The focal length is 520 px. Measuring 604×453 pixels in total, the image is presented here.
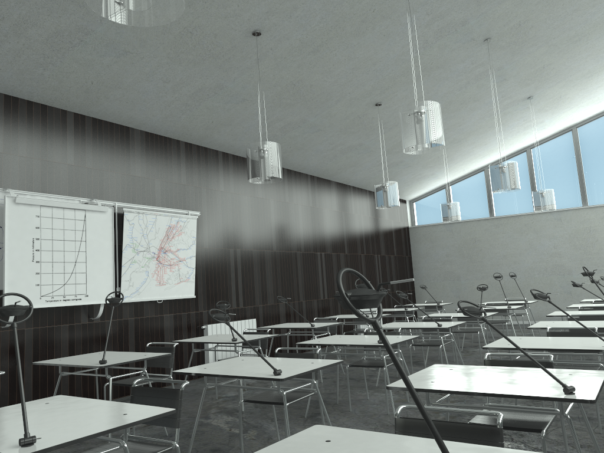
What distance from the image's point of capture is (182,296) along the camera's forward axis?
22.4 ft

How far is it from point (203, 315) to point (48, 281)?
2431mm

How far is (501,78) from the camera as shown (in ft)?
27.8

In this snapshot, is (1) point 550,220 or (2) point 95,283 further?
(1) point 550,220

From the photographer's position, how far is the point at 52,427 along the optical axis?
2.11 meters

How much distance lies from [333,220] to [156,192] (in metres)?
4.51

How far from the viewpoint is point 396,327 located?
5744 mm

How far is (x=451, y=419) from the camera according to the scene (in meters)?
4.34

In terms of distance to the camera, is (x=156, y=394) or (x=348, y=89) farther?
(x=348, y=89)

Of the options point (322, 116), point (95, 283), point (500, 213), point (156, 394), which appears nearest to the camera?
point (156, 394)

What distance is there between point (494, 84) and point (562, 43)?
1.12 meters

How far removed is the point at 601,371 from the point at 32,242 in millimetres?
4856

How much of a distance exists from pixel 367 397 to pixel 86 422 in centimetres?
354

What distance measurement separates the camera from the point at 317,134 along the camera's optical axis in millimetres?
8398

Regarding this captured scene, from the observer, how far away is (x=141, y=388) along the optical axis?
9.34ft

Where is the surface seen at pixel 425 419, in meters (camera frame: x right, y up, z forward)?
(0.25, -0.40, 1.07)

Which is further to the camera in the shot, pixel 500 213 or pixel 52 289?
pixel 500 213

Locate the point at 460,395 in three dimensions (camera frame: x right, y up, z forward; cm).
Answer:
(157, -168, 519)

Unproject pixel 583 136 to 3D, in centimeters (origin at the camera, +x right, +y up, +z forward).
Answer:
(638, 204, 1188)

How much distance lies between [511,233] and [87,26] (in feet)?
34.1

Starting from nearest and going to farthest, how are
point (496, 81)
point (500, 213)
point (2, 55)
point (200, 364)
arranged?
point (2, 55) → point (200, 364) → point (496, 81) → point (500, 213)

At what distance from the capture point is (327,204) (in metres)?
10.4

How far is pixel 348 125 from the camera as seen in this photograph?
8.44m
